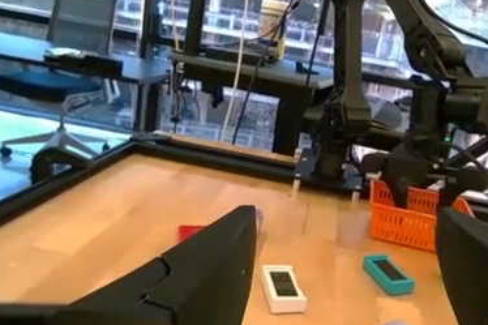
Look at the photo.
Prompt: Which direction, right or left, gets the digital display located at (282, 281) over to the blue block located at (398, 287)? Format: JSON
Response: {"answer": "right"}

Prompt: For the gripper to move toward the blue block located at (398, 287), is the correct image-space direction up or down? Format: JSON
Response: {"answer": "down"}

